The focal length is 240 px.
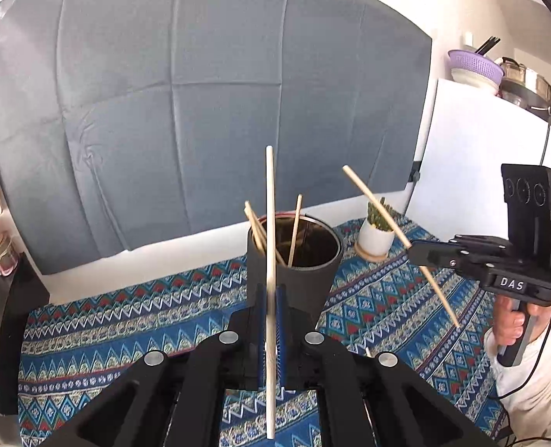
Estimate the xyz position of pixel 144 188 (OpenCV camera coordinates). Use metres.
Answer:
(-0.236, -0.065, 0.387)

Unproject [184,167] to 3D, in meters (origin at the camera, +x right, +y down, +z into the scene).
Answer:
(-0.165, -0.103, 0.407)

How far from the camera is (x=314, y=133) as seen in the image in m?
0.507

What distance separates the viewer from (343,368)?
0.063 meters

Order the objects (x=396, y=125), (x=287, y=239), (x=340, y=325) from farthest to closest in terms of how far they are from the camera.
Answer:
(x=396, y=125) > (x=340, y=325) > (x=287, y=239)

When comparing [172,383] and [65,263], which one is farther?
[65,263]

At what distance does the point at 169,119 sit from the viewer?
13.59 inches

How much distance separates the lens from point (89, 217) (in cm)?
35.2

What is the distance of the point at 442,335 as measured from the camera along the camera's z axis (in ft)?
1.048

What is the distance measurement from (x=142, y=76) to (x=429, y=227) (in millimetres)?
1028

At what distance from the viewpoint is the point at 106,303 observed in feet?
1.046

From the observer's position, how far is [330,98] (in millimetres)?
474

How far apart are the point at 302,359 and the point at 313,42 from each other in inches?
20.64

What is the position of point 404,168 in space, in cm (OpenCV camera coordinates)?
(46.6, -20.3, 76.5)

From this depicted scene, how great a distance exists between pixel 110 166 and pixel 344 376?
0.432 metres

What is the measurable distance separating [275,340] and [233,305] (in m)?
0.263

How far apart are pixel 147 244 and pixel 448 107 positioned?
102.1 cm

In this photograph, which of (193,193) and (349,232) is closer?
(193,193)

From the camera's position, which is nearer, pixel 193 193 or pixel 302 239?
pixel 302 239

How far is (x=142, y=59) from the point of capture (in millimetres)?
267

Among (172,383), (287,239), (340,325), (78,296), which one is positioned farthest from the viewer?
(78,296)

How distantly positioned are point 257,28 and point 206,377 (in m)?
0.476

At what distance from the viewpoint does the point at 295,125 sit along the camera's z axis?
0.471 meters
